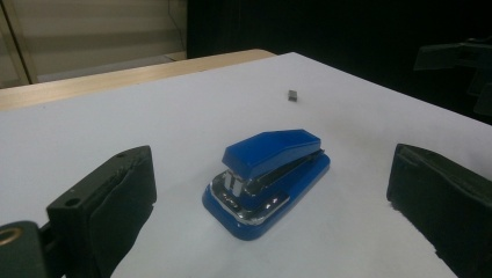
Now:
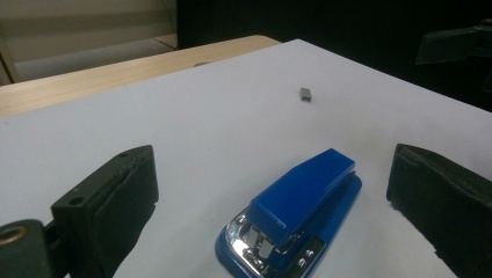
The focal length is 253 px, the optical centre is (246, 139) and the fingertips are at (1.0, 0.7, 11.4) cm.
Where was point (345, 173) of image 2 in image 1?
[309, 145]
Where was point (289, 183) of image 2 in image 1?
[257, 140]
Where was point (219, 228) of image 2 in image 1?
[206, 184]
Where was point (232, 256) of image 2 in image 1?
[213, 199]
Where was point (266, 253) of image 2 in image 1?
[237, 191]
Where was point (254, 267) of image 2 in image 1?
[229, 205]
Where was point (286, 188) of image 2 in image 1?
[254, 142]
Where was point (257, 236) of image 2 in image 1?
[230, 179]
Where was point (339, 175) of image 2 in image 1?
[301, 143]
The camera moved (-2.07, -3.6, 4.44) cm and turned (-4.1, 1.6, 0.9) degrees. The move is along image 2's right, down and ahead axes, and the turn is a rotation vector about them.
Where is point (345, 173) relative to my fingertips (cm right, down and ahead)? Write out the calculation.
In image 1: (309, 145)
Lens distortion: small
Corrected for the turn = (309, 145) rotated by (4.1, -1.6, -0.9) degrees = (302, 126)
Shift in y = 126 - 173 = -47 px
Pixels from centre = 126 - 139 = -13 px
Depth = (focal length × move down - pixels from centre × move ahead) / shift = (253 × (-3.6) - (-13) × 4.44) / (-47) = (-910.8 - (-57.72)) / (-47) = -853.08 / (-47) = 18.2 cm
Right of the camera = (x - centre x) × depth / focal length = (345 - 246) × 18.2 / 253 = 7.1 cm
Down from the camera = (y - centre y) × depth / focal length = (173 - 139) × 18.2 / 253 = 2.4 cm
Offset = (right, down, depth) - fingertips = (7.1, 2.4, 18.2) - (1.0, 0.7, 11.4) = (6.1, 1.7, 6.8) cm
Between the fingers? no
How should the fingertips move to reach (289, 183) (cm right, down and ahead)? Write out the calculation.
In image 1: (257, 140)
Lens distortion: small
Corrected for the turn = (257, 140) rotated by (4.1, -1.6, -0.9) degrees = (250, 122)
Shift in y = 122 - 183 = -61 px
Pixels from centre = 122 - 139 = -17 px
Depth = (focal length × move down - pixels from centre × move ahead) / shift = (253 × (-3.6) - (-17) × 4.44) / (-61) = (-910.8 - (-75.48)) / (-61) = -835.32 / (-61) = 13.7 cm
Right of the camera = (x - centre x) × depth / focal length = (289 - 246) × 13.7 / 253 = 2.3 cm
Down from the camera = (y - centre y) × depth / focal length = (183 - 139) × 13.7 / 253 = 2.4 cm
Offset = (right, down, depth) - fingertips = (2.3, 2.4, 13.7) - (1.0, 0.7, 11.4) = (1.3, 1.7, 2.3) cm
Between the fingers? no
